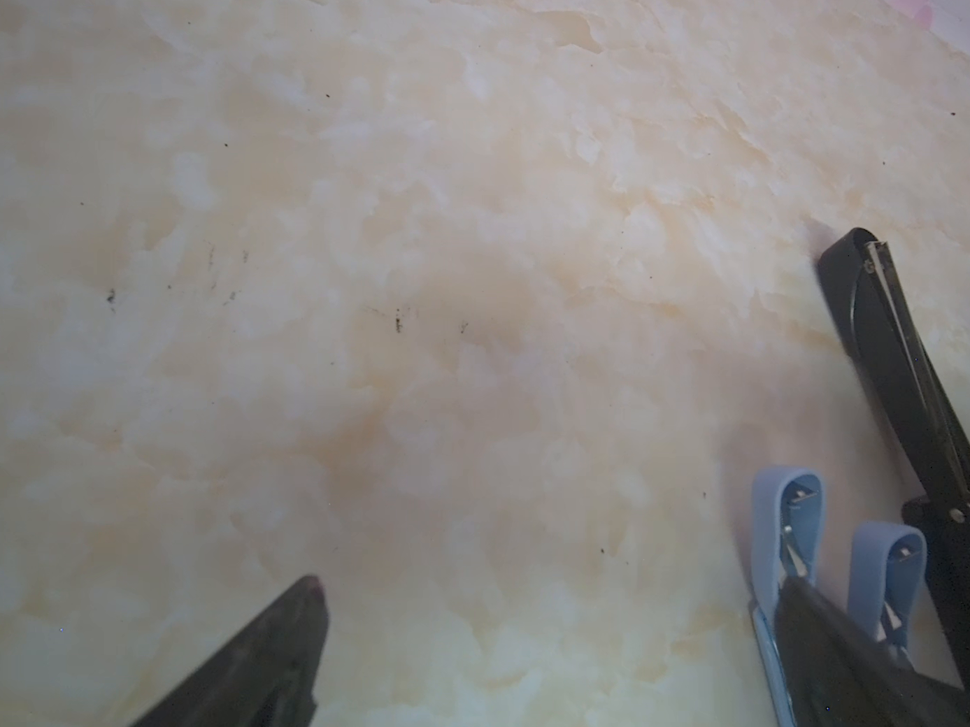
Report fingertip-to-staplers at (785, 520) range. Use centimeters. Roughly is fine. 13 cm.
